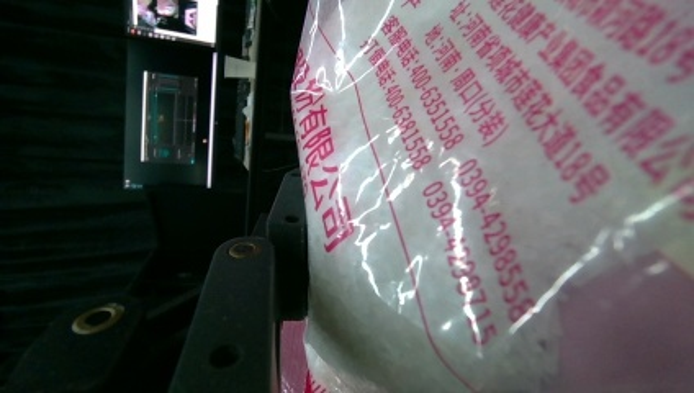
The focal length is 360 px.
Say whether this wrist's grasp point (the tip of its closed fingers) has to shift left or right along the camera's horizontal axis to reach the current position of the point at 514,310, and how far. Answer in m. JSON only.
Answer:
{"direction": "right", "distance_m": 0.023}

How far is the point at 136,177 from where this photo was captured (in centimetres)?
163.5

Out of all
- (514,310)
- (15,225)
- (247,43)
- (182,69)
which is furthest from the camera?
(15,225)

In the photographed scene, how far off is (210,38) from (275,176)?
68.2 cm

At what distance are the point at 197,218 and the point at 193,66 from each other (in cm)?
73.6

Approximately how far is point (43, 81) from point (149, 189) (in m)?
0.795

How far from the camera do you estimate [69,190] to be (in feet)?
6.111

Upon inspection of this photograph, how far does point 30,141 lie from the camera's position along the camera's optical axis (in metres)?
1.782

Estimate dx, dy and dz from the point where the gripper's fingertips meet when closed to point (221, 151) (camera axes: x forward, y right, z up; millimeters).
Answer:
(1610, -611, 215)

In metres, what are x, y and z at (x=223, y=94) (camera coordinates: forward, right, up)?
(1.650, -0.576, 0.478)

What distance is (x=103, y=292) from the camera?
1.987 meters

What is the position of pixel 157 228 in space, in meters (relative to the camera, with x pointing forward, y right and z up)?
(1.810, -0.968, -0.162)

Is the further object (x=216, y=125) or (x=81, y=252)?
(x=81, y=252)

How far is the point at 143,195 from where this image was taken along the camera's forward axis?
195.5 centimetres

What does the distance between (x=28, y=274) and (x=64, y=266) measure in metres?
0.167

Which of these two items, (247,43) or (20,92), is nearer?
(247,43)

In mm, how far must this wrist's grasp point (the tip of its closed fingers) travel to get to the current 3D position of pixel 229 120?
1718

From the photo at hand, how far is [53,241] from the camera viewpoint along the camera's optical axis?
1882 millimetres

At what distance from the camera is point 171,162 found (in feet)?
5.425

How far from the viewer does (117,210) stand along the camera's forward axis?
1.936 m

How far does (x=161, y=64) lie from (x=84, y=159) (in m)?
0.738

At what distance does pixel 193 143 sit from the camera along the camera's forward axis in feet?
5.438

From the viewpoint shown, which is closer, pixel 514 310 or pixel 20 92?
pixel 514 310

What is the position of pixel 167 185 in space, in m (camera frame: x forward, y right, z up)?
(1.678, -0.850, 0.052)

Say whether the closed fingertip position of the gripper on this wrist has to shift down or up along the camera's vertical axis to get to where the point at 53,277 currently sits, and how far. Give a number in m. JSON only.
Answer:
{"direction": "down", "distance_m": 0.442}

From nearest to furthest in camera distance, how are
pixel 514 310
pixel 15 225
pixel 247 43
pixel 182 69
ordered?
pixel 514 310 → pixel 247 43 → pixel 182 69 → pixel 15 225

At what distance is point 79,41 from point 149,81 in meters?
0.560
